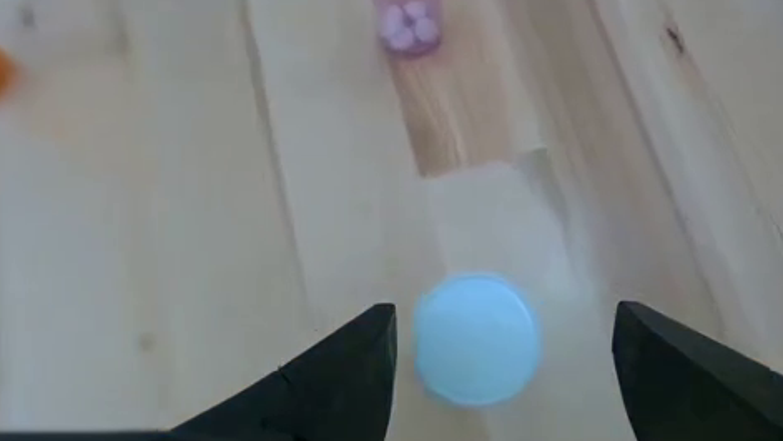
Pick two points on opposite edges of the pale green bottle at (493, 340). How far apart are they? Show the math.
True size ≈ 2.4 cm
Edges: (414, 340), (541, 340)
Apparent size = 541 - 414 = 127 px
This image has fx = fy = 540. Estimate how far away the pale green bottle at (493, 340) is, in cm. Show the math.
Depth = focal length × true size / apparent size = 540 × 2.4 / 127 = 10.2 cm
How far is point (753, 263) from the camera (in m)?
0.167
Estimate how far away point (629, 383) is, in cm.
9.6
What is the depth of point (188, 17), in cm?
19.2
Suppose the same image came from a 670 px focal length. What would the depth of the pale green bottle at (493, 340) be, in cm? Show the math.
Depth = focal length × true size / apparent size = 670 × 2.4 / 127 = 12.7 cm
